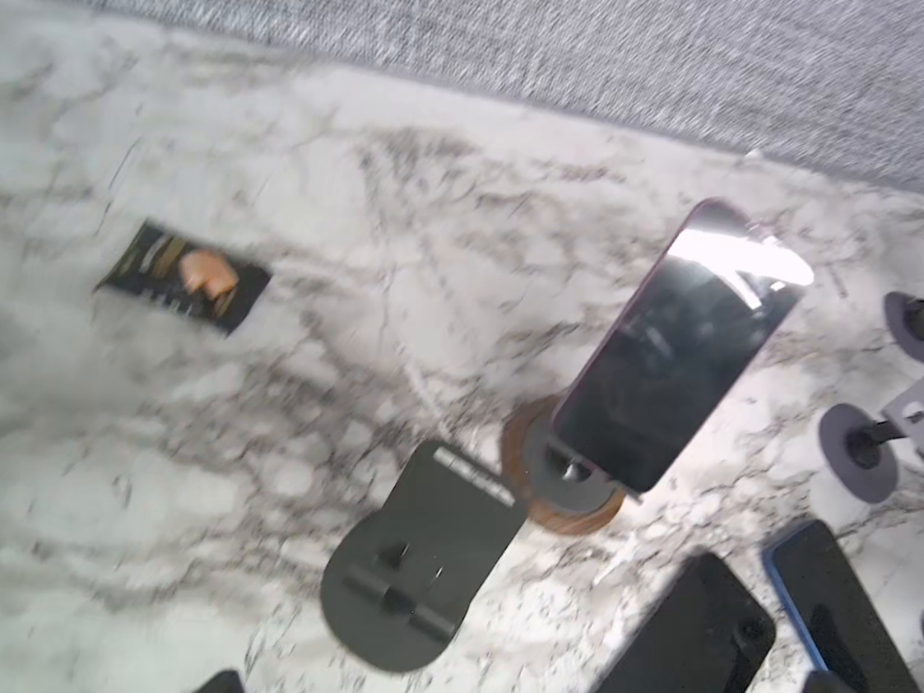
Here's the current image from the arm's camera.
**Question:** Which direction, right or left, must x grow across the image so that the black snack packet @ column 201, row 282 gets a smaller x than the phone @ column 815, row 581?
**Answer:** right

**Question:** Should I advise someone starting from the black snack packet @ column 201, row 282 to search to the left in the image for the phone?
**Answer:** no

